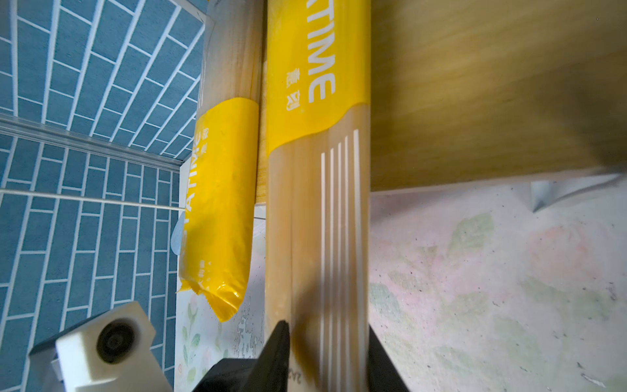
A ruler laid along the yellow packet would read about 6.0 in.
